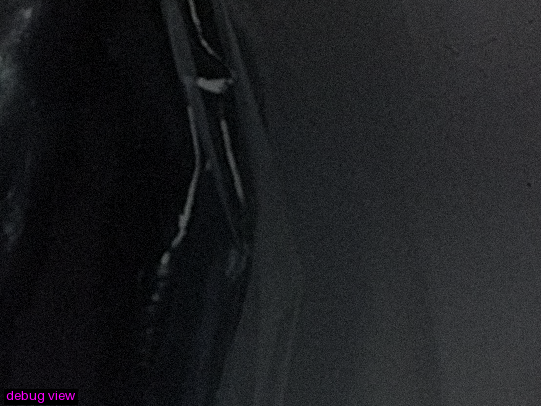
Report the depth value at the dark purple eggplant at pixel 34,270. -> about 83mm
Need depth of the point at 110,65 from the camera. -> about 87mm
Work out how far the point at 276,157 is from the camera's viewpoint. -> about 152mm
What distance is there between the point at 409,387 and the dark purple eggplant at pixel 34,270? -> about 92mm
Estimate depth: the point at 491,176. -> about 144mm
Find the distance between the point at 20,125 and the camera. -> about 83mm
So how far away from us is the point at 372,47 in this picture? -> about 150mm
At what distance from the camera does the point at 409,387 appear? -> about 143mm
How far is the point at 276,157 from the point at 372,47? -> about 34mm
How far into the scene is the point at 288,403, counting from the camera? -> about 147mm
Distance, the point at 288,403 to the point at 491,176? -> about 68mm
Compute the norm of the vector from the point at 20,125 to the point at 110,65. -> about 15mm
